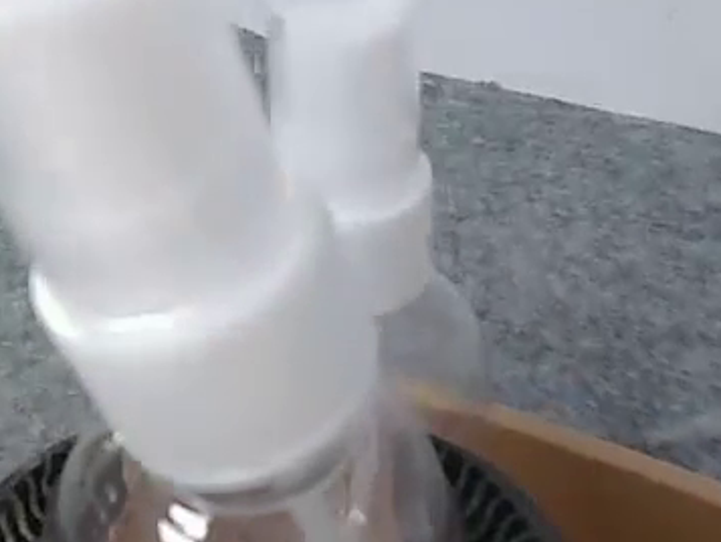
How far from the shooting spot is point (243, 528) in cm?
9.0

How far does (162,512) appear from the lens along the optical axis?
0.301 ft

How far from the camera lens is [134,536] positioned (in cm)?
9.3

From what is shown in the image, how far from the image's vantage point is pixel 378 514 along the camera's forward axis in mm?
97

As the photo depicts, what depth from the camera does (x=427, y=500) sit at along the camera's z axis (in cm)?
10.4

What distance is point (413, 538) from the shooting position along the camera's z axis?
101mm

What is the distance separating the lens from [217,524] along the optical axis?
90mm

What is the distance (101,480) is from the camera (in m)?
0.097

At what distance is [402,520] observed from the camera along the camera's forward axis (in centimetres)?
10.0
